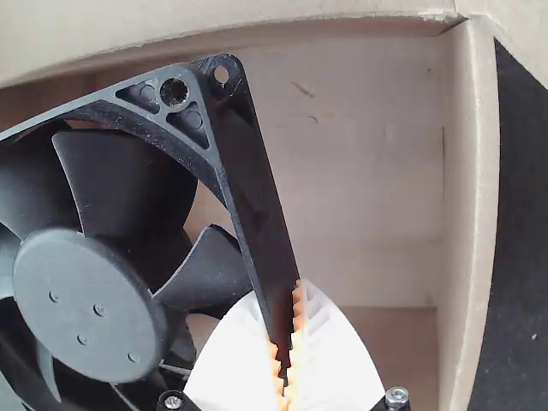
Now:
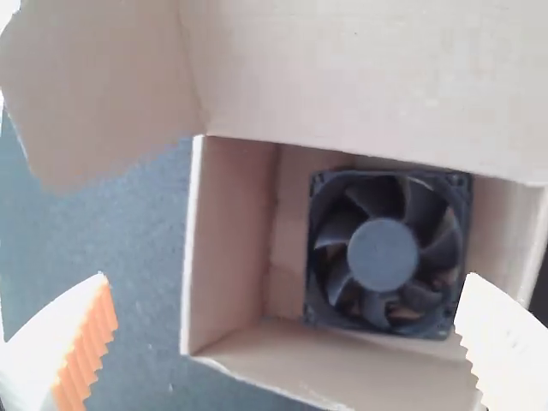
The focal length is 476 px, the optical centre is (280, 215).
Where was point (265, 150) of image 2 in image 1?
[74, 80]
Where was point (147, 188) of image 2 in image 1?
out of view
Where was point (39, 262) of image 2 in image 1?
out of view
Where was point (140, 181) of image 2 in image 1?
out of view
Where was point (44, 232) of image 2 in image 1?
out of view
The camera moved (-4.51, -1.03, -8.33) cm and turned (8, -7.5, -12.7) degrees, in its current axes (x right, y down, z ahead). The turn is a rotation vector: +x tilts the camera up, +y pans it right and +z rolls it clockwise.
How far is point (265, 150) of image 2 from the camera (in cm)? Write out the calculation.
Same point in image 1: (74, 80)
Lens distortion: too large to triangulate
Depth by eye: about 28.7 cm
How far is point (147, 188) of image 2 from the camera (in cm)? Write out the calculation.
Same point in image 1: out of view, so can't triangulate
Depth by eye: about 37.0 cm
